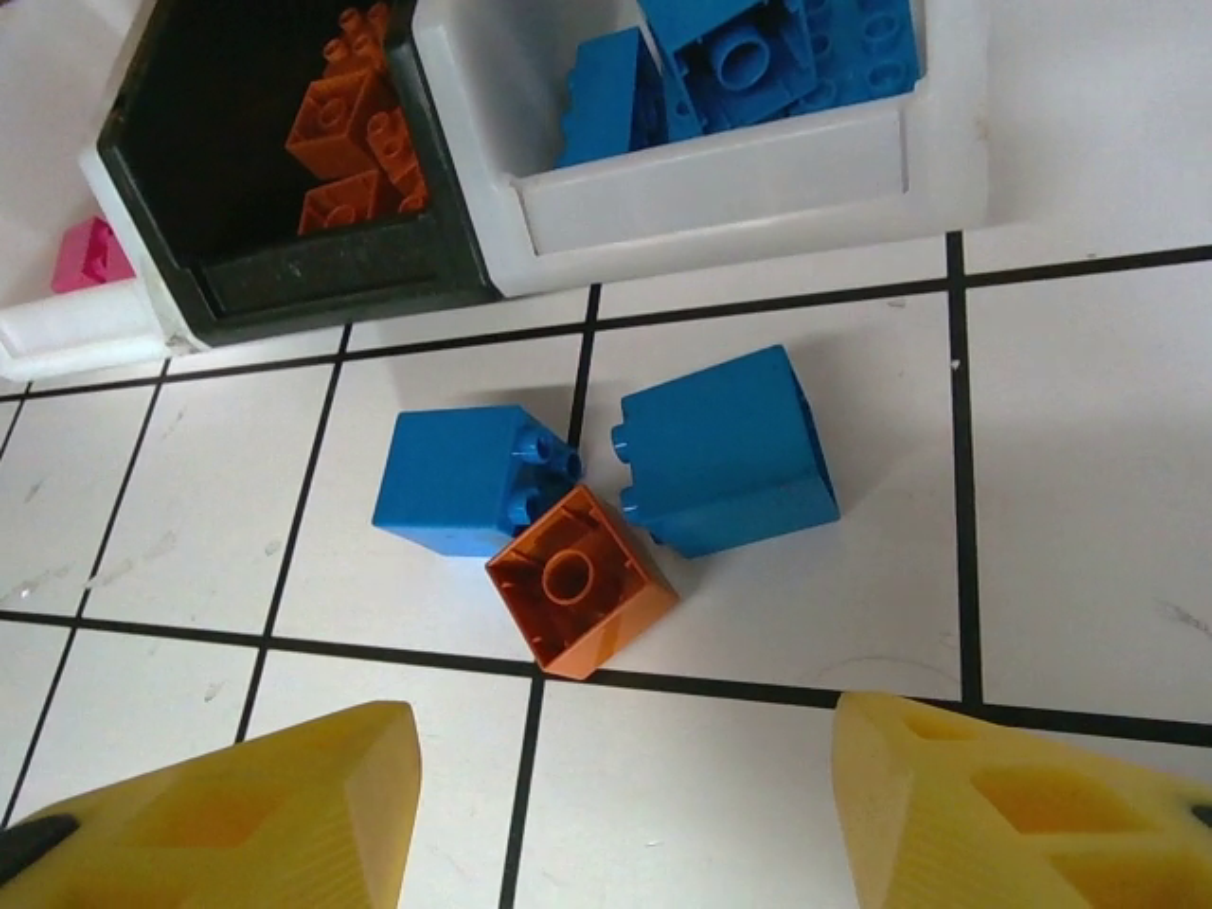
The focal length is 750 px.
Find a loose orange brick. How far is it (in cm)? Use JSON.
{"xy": [576, 580], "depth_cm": 17.7}
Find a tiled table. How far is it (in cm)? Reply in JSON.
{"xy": [1080, 476], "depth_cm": 15.5}
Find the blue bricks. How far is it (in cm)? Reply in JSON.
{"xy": [756, 59], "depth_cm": 17.9}
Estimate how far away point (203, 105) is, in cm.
24.9
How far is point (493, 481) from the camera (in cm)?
17.9
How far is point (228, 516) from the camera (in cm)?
26.2
